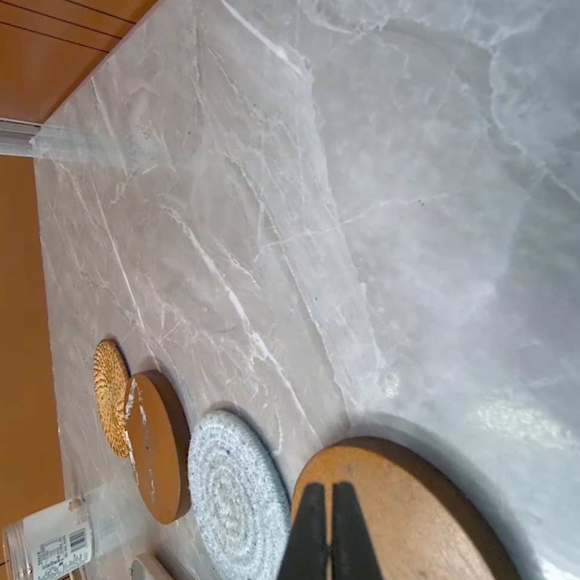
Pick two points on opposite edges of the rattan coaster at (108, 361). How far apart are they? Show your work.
Real size ≈ 11.0 cm
Edge pixels: (110, 340), (111, 448)
Size in pixels = √((111 - 110)² + (448 - 340)²) = 108 px
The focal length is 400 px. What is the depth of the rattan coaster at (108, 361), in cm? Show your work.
Depth = focal length · real size / size in pixels = 400 · 11.0 / 108 = 40.7 cm
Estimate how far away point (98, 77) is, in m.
0.362
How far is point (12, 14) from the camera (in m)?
0.329
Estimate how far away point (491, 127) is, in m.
0.121
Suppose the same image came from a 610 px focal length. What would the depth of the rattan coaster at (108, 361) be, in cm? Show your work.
Depth = focal length · real size / size in pixels = 610 · 11.0 / 108 = 62.1 cm
